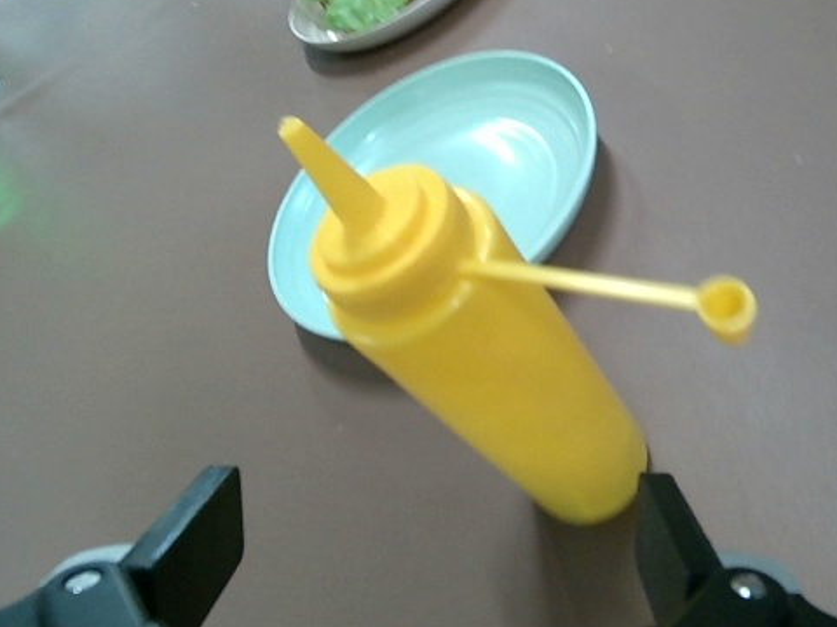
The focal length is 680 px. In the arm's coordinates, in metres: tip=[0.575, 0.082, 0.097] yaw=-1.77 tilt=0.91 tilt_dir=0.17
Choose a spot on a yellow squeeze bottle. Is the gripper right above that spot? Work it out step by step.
Yellow squeeze bottle: at (483, 350)
Where the gripper would land: (582, 580)
Gap right in the picture ≈ 0.020 m (as if seen from straight overhead; perspective puts the point's pixel left of the landing spot)
Gap up in the picture ≈ 0.021 m
Picture right, in the arm's axes = (cos(yaw), sin(yaw)) = (cos(-1.77), sin(-1.77)) = (-0.198, -0.980)
Picture up, in the arm's axes = (-sin(yaw), cos(yaw)) = (0.980, -0.198)
Move = gap right × picture right + gap up × picture up = 0.020 × (-0.198, -0.980) + 0.021 × (0.980, -0.198) = (0.017, -0.024) m
Target = tip + move = (0.575, 0.082) + (0.017, -0.024) = (0.592, 0.058) m
Length of the move = √(0.017² + (-0.024)²) = 0.029 m
Lined up (within 0.02 m)? 0.029 ≥ 0.02, so no
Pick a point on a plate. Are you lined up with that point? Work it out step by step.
Plate: at (499, 121)
Where the gripper would land: (582, 580)
Gap right in the picture ≈ -0.021 m
Gap up in the picture ≈ 0.251 m
Picture right, in the arm's axes = (cos(yaw), sin(yaw)) = (cos(-1.77), sin(-1.77)) = (-0.198, -0.980)
Picture up, in the arm's axes = (-sin(yaw), cos(yaw)) = (0.980, -0.198)
Move = gap right × picture right + gap up × picture up = -0.021 × (-0.198, -0.980) + 0.251 × (0.980, -0.198) = (0.250, -0.029) m
Target = tip + move = (0.575, 0.082) + (0.250, -0.029) = (0.825, 0.053) m
Length of the move = √(0.250² + (-0.029)²) = 0.252 m
Lined up (within 0.02 m)? 0.252 ≥ 0.02, so no
